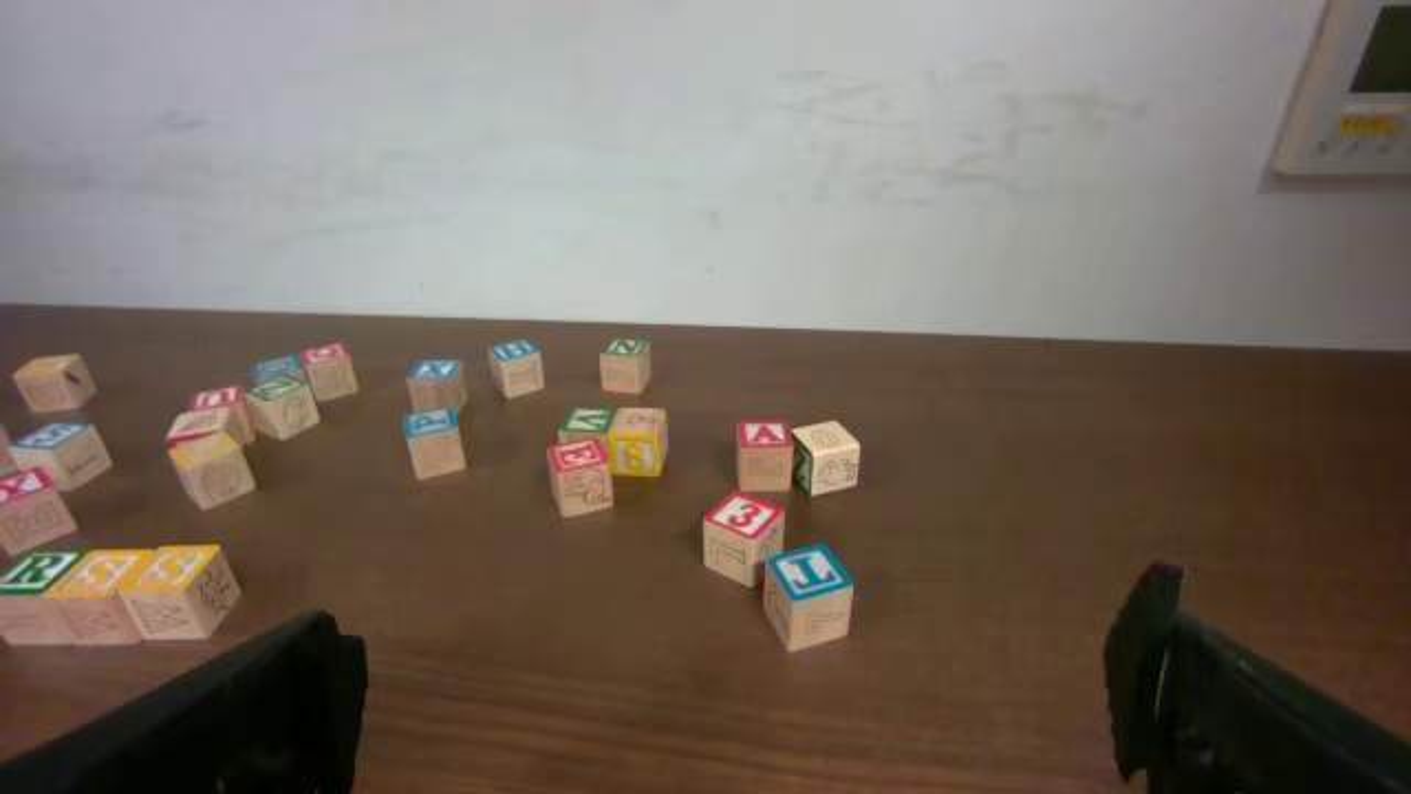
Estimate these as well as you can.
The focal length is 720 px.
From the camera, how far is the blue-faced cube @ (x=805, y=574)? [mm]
316 millimetres
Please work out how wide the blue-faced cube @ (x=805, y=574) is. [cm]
4.1 centimetres
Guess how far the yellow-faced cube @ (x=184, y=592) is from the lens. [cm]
31.3 centimetres
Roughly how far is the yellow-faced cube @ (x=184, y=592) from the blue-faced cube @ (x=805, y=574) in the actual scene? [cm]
27.5 centimetres
